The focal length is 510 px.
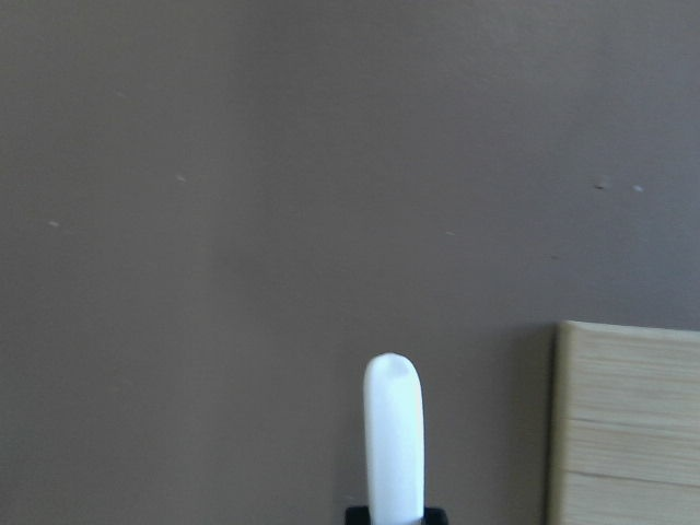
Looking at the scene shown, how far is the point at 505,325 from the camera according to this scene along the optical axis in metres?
0.24

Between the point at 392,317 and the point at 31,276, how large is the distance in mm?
199

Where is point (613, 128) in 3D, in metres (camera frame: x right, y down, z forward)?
(0.122, -0.062, 0.235)

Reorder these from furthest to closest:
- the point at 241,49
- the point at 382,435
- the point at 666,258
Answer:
the point at 241,49 > the point at 666,258 > the point at 382,435

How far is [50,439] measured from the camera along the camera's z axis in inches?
10.72

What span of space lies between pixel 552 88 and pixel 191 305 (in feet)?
0.68

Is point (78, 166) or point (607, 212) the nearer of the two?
point (607, 212)

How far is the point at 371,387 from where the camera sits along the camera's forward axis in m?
0.16

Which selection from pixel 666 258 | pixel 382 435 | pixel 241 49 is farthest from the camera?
pixel 241 49

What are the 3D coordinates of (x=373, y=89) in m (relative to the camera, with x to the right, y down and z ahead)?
(0.011, -0.086, 0.252)

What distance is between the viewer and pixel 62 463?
0.27m

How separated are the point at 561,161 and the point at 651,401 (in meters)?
0.11

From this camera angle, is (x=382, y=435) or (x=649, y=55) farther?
(x=649, y=55)

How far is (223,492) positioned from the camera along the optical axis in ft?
0.84

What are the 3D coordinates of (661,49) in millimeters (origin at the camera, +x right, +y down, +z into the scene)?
(143, -98, 233)

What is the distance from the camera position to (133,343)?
26.7 cm

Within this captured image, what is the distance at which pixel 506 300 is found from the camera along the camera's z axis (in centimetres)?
24.0

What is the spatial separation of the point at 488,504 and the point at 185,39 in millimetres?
279

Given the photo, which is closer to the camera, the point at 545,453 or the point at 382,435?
the point at 382,435

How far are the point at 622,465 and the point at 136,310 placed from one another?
0.795 ft

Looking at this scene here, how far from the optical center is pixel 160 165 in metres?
0.27

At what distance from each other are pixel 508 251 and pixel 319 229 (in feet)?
0.30

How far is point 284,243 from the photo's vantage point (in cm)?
25.7
